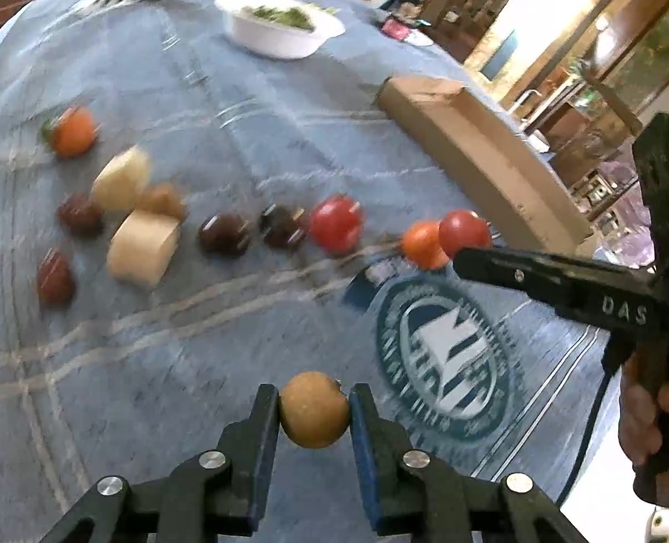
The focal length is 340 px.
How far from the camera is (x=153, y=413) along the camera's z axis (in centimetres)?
12.7

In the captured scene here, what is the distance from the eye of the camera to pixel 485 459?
0.587 feet

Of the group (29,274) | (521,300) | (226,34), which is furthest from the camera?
(226,34)

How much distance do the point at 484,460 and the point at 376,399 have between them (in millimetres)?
89

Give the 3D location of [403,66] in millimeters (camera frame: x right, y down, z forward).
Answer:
(116, -337, 483)

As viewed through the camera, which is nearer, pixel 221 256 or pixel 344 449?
pixel 344 449

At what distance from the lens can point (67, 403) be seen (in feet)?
0.366

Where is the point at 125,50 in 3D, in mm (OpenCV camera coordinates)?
(-211, -241, 256)

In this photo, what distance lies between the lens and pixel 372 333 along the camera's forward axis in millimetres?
195

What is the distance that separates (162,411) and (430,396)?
5.78 inches

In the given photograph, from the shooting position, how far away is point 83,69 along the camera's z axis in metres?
0.221

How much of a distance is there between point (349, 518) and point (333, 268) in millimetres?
141

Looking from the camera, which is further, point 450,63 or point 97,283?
point 450,63

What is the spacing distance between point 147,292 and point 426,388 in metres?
0.164

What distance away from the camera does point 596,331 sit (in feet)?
1.056

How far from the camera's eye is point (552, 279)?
126 mm

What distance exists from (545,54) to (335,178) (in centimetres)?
228.6

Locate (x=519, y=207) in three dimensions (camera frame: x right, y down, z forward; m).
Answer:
(0.226, -0.083, 0.373)

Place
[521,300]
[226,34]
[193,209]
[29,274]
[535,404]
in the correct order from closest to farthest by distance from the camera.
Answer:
1. [29,274]
2. [193,209]
3. [535,404]
4. [521,300]
5. [226,34]

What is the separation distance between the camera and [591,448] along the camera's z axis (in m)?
0.231

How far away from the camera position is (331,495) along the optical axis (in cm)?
13.7

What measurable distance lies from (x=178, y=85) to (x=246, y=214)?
162 millimetres

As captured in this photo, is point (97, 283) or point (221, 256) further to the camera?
point (221, 256)
